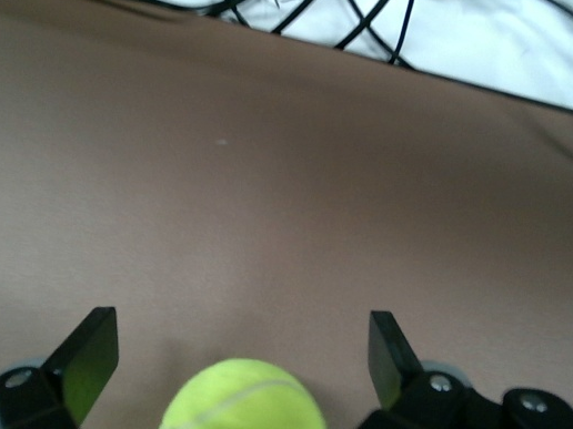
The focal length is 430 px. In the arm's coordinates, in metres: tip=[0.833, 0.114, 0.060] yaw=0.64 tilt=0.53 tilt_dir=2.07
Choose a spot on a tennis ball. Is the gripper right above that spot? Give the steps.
Tennis ball: at (241, 397)
Spot straight below the gripper: (243, 328)
Offset right in the image ≈ -0.002 m
Offset up in the image ≈ -0.026 m
Image right, in the arm's axes = (cos(yaw), sin(yaw)) = (cos(0.64), sin(0.64)) = (0.802, 0.597)
Image up, in the arm's axes = (-sin(yaw), cos(yaw)) = (-0.597, 0.802)
Move = offset right · image right + offset up · image up = -0.002 · (0.802, 0.597) + (-0.026) · (-0.597, 0.802) = (0.014, -0.022) m
Goal = tip + move = (0.833, 0.114) + (0.014, -0.022) = (0.847, 0.092) m
Distance to move = √(0.014² + (-0.022)²) = 0.026 m
Lined up (within 0.02 m)? 0.026 ≥ 0.02, so no
